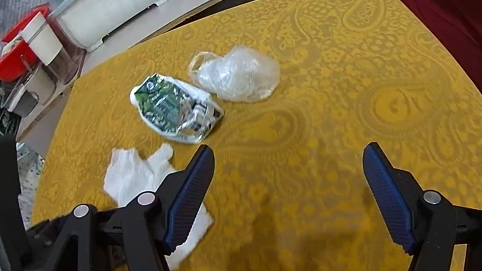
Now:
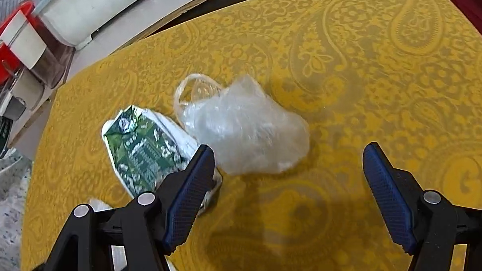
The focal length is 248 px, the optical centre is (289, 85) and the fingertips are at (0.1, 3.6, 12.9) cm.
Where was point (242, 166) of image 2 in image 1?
[239, 94]
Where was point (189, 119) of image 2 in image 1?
[203, 71]
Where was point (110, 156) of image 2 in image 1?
[138, 108]
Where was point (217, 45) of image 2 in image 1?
[218, 36]
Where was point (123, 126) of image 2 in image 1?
[150, 87]
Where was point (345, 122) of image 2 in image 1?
[307, 73]
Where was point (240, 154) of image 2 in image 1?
[237, 86]
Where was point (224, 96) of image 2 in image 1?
[226, 56]
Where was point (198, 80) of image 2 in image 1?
[206, 55]
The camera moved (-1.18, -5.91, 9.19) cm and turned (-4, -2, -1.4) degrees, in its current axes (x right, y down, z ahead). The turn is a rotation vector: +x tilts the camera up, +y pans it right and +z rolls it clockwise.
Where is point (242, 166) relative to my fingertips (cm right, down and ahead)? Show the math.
Match in image 1: (239, 94)
Lens distortion: small
Corrected for the turn = (239, 94) rotated by (4, 2, 1.4) degrees = (248, 76)
Parallax in y = 76 - 166 = -90 px
Pixels from centre = 76 - 85 = -9 px
Depth = (focal length * move down - pixels from centre * move ahead) / parallax = (248 * (-5.91) - (-9) * 9.19) / (-90) = (-1465.68 - (-82.71)) / (-90) = -1382.97 / (-90) = 15.4 cm
Right of the camera ~ -3.1 cm
Down from the camera ~ 5.3 cm
Offset = (right, down, depth) - fingertips = (-3.1, 5.3, 15.4) - (0.1, 3.6, 12.9) = (-3.2, 1.7, 2.5) cm
Between the fingers? no
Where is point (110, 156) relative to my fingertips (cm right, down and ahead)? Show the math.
Match in image 1: (138, 108)
Lens distortion: too large to triangulate
Estimated depth ~ 17.3 cm
Right of the camera ~ -16.0 cm
Down from the camera ~ 6.3 cm
Offset = (right, down, depth) - fingertips = (-16.0, 6.3, 17.3) - (0.1, 3.6, 12.9) = (-16.1, 2.7, 4.4) cm
Between the fingers? no
